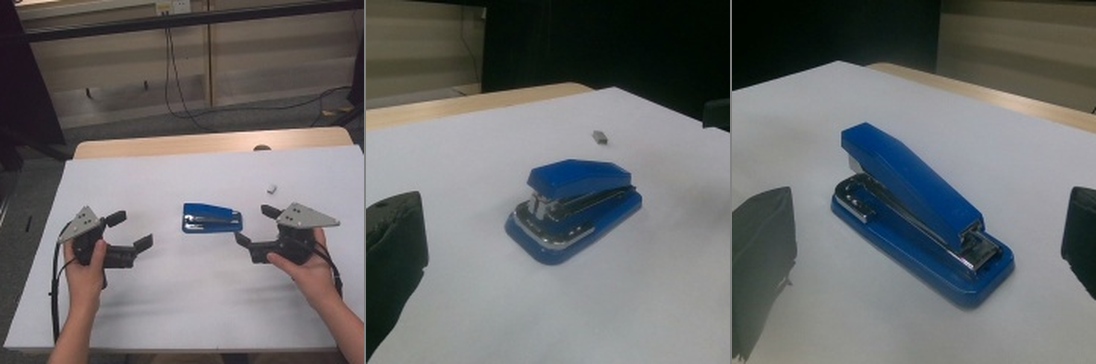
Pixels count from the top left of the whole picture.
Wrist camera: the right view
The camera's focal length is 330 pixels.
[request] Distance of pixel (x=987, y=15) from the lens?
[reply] 139 cm
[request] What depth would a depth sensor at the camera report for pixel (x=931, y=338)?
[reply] 16 cm
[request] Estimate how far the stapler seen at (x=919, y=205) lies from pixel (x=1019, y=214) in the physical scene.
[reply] 9 cm
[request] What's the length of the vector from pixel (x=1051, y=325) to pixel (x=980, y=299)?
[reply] 4 cm
